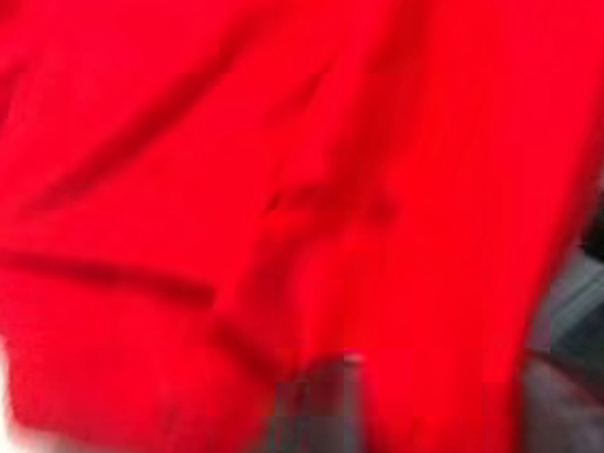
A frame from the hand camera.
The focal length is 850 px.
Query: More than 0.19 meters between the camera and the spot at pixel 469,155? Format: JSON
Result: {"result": false}
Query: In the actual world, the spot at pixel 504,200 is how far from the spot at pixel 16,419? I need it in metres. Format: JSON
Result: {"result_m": 0.066}
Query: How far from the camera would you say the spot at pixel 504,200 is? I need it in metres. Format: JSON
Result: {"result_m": 0.101}
